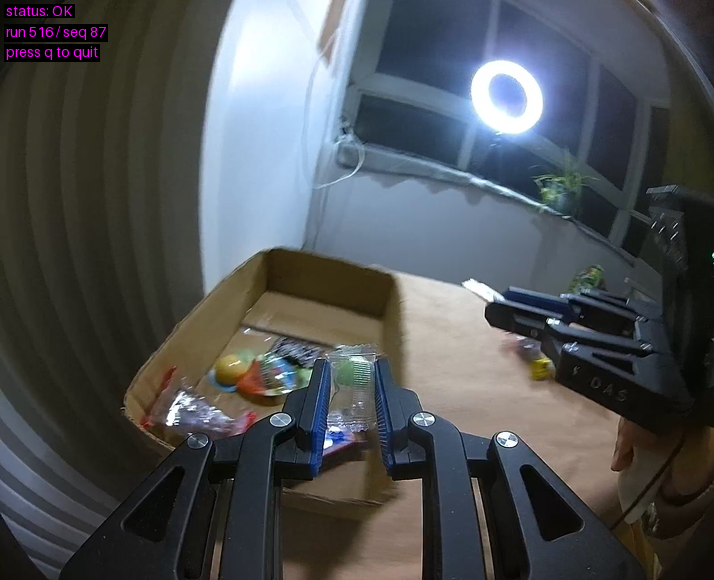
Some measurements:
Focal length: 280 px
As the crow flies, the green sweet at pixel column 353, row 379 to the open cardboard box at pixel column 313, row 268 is 22.0cm.
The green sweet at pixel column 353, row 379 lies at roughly 12.3cm from the camera.
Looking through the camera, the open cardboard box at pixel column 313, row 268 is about 32.5cm away.
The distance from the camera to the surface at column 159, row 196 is 16.1cm.
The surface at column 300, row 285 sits 33.4cm from the camera.
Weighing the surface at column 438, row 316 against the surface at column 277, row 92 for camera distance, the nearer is the surface at column 277, row 92.
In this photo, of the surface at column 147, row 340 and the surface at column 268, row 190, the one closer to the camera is the surface at column 147, row 340.
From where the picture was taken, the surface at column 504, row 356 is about 32.2cm away.
